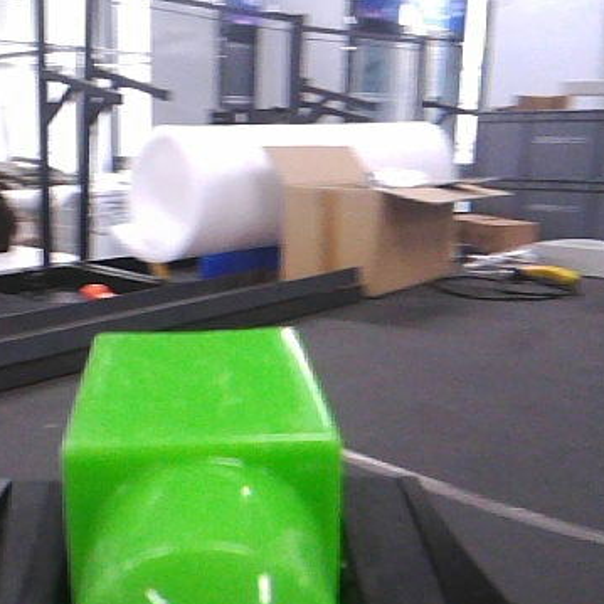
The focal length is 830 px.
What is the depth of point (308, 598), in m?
0.086
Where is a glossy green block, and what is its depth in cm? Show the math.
Location: (202, 443)
Endpoints: (68, 537), (339, 531)
Span in the image = sqrt((339 - 68)**2 + (537 - 531)**2) = 271 px
Physical span ~ 3.2 cm
Distance from the camera = focal length * physical span / span in the image = 830 * 3.2 / 271 = 9.8 cm
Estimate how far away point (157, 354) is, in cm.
12.3
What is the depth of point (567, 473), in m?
0.938
